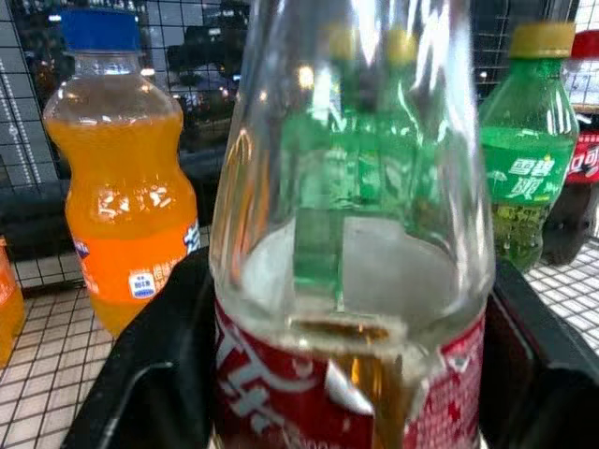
[request] Give me the depth of the spot at (x=546, y=64). [meters]
[reply] 0.209 metres, roughly.
[request] i need the depth for the spot at (x=54, y=411)
[meters]
[reply] 0.173 metres, roughly.
[request] What's the depth of the spot at (x=153, y=125) in this frame, in meters?
[reply] Close to 0.165 metres.
[request] Where along the depth axis is the spot at (x=518, y=202), counting from the camera, in meters?
[reply] 0.226 metres or so.
[request] does the spot at (x=35, y=367) exceed 0.4 metres in distance from the camera
[reply] No.
[request] Which of these is closer to the viewer: the spot at (x=584, y=229) or the spot at (x=73, y=332)?
[reply] The spot at (x=73, y=332) is closest.
[request] How far is the spot at (x=546, y=64) to the spot at (x=35, y=367), in meters?
[reply] Roughly 0.329 metres.
